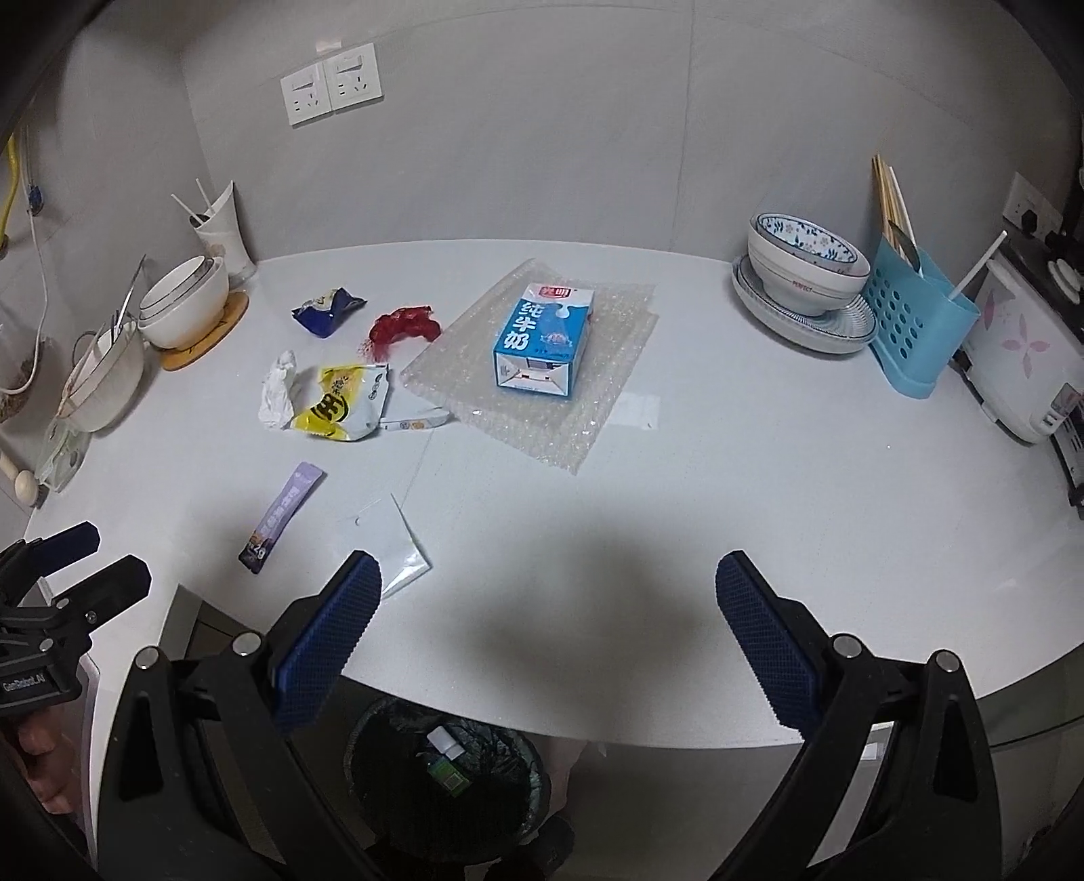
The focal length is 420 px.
**Question:** How wide is the milk carton located at (540, 347) from the gripper's point of view?
A) 17.2 cm B) 6.9 cm C) 10.8 cm
**Answer:** B)

**Question:** The white tissue located at (276, 411) — depth?
A) 34.2 cm B) 17.2 cm
**Answer:** A)

